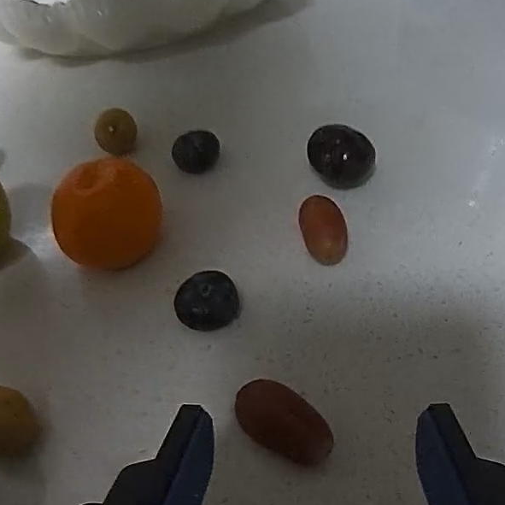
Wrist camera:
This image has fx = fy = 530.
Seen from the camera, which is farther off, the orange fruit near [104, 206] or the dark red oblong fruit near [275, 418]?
The orange fruit.

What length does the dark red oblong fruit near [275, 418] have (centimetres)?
Around 3 cm.

